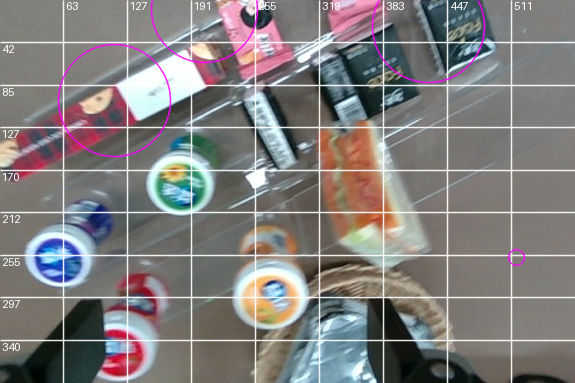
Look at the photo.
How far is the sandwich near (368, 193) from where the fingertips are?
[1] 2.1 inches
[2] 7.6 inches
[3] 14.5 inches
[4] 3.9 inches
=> 2
